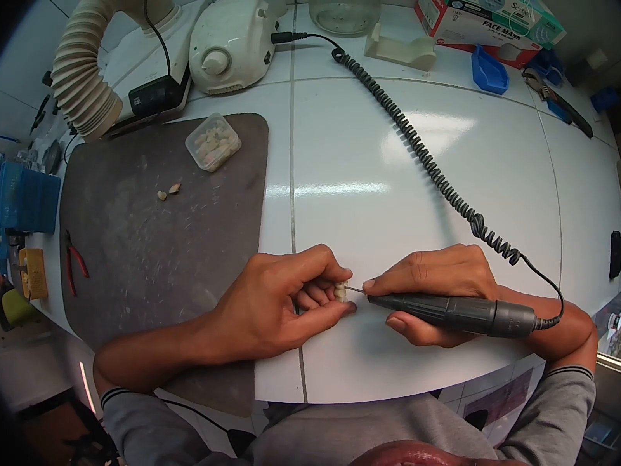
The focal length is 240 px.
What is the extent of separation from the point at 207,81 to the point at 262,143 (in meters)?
0.11

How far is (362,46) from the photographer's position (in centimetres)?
24.5

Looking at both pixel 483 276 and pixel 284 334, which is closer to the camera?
pixel 483 276

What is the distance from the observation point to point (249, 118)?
25.1 cm

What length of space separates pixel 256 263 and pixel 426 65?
310 mm

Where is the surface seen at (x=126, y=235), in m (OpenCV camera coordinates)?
(-0.262, 0.005, 0.264)

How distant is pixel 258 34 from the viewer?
0.20m

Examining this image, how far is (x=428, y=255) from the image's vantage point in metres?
0.18

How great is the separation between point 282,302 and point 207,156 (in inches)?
7.12

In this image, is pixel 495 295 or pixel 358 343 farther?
pixel 358 343

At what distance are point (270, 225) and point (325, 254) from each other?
81 mm

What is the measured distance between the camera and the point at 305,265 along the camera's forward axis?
0.18 meters

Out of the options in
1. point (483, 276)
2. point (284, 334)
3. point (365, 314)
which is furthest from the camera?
point (365, 314)

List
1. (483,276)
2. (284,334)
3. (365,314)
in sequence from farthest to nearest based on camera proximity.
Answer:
(365,314)
(284,334)
(483,276)

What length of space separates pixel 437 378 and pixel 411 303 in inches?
6.00

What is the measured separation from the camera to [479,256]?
0.16 m

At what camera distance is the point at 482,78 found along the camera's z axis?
214mm

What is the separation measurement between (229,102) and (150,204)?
0.545 feet

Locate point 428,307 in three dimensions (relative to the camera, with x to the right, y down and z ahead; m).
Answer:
(0.089, 0.057, 0.159)

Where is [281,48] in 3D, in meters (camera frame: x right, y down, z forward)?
(-0.046, -0.252, 0.254)

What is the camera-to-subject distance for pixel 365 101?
242mm

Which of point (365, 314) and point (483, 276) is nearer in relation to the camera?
point (483, 276)

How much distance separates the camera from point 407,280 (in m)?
0.17
